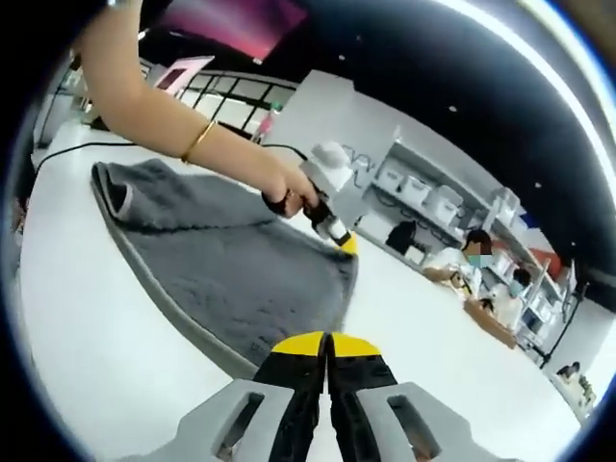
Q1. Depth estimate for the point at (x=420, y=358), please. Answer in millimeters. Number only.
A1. 215

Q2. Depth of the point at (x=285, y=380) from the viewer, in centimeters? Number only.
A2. 6.2

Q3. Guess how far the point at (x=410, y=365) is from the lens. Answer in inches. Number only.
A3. 7.6

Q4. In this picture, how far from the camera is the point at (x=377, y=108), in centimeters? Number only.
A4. 218.4

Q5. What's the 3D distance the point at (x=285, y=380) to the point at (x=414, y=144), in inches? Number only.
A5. 105.1

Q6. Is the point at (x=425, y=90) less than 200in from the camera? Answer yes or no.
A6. yes

